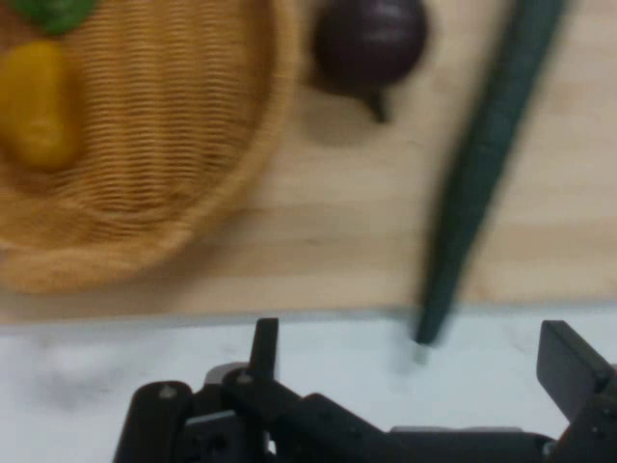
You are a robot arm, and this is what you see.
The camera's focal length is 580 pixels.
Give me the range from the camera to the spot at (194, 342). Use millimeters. 402 mm
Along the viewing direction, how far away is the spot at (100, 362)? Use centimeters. 41.0 cm
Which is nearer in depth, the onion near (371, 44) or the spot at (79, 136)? the onion near (371, 44)
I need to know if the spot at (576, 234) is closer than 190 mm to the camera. no
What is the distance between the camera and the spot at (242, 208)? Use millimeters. 397 mm
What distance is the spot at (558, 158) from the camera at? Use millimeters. 370 mm
